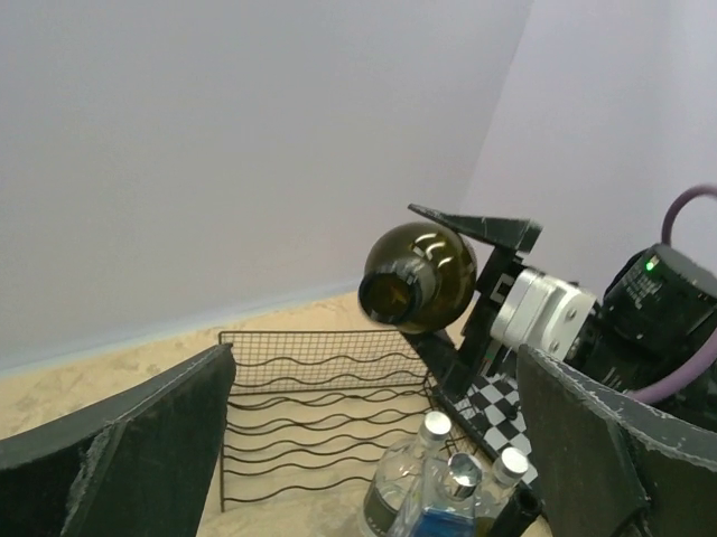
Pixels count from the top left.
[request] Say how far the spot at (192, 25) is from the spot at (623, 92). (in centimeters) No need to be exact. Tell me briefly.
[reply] As the crow flies, the spot at (192, 25) to the spot at (623, 92) is 70 cm.
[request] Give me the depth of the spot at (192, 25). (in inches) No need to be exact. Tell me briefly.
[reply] The camera sees the spot at (192, 25) at a depth of 25 in.
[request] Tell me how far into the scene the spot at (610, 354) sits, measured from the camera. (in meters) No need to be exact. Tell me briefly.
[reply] From the lens, the spot at (610, 354) is about 0.33 m away.
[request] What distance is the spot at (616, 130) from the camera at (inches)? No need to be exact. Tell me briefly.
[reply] Looking through the camera, the spot at (616, 130) is about 33 in away.
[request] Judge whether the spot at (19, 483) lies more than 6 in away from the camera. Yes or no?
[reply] No
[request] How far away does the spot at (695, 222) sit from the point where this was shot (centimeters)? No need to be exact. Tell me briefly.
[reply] The distance from the camera to the spot at (695, 222) is 74 cm.
